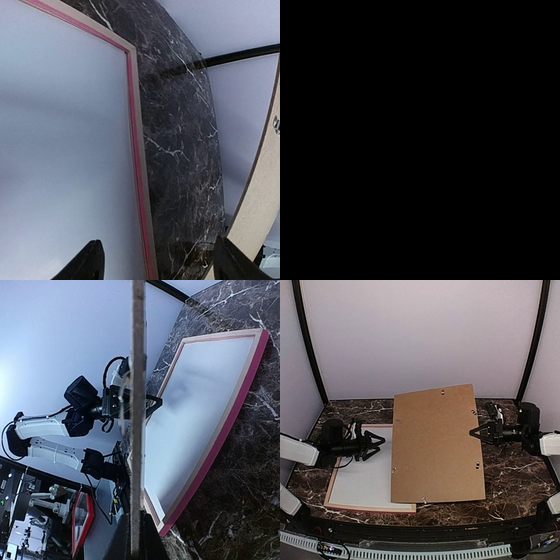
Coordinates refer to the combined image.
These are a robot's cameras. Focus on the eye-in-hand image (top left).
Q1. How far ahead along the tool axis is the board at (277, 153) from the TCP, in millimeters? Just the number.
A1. 71

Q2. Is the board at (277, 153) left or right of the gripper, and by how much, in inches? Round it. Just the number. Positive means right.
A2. +4

